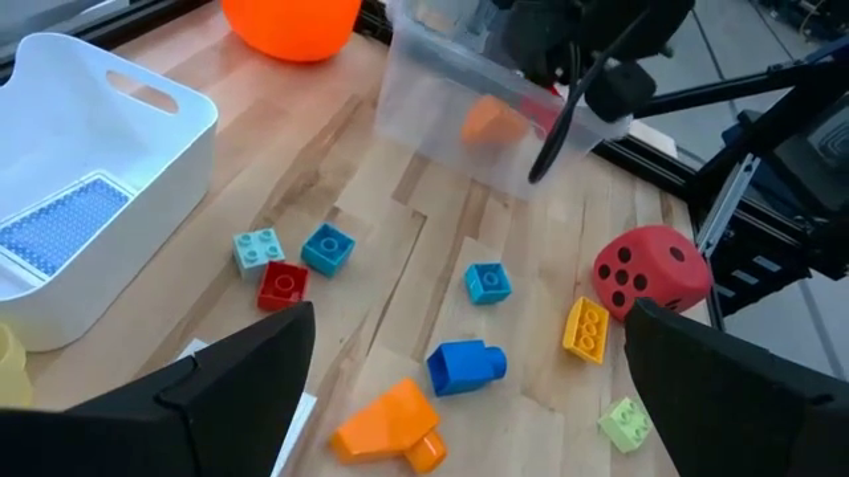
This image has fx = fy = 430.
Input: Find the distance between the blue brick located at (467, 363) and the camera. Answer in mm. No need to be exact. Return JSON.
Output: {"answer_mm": 326}
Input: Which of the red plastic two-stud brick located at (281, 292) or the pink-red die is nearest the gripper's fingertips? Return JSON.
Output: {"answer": "red plastic two-stud brick"}
